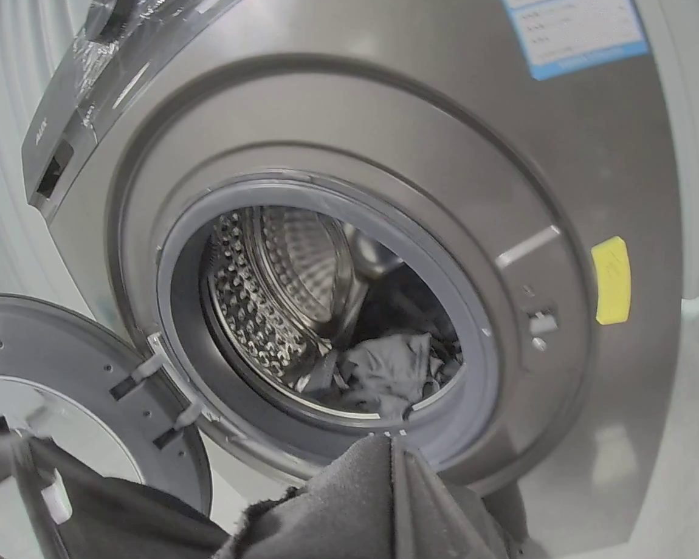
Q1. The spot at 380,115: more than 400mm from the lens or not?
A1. no

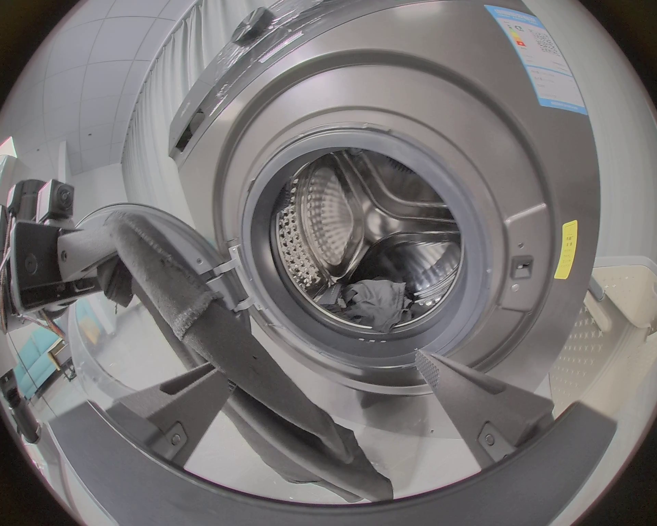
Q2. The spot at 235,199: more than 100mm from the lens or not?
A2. yes

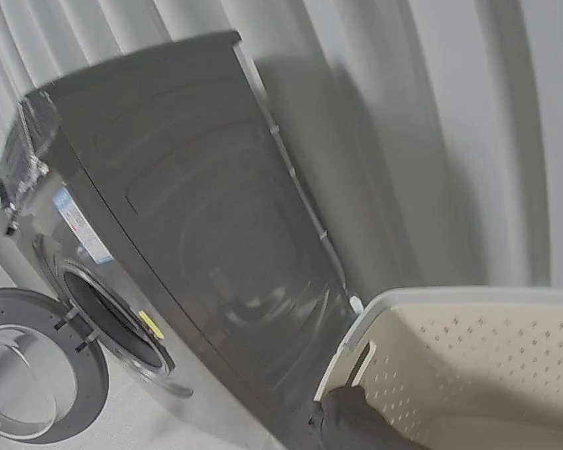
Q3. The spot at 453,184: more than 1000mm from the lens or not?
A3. no

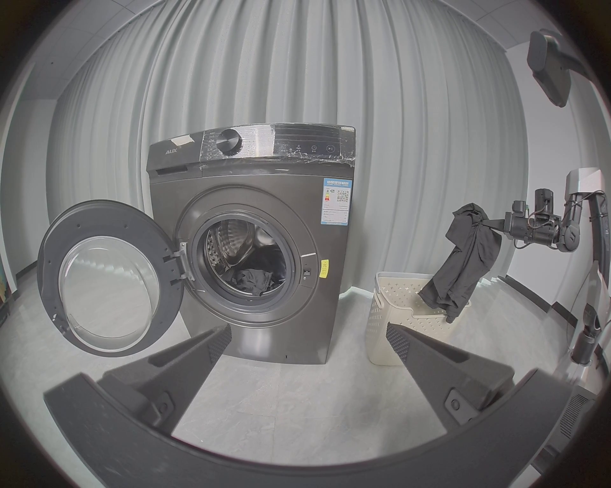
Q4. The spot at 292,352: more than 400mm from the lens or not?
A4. yes

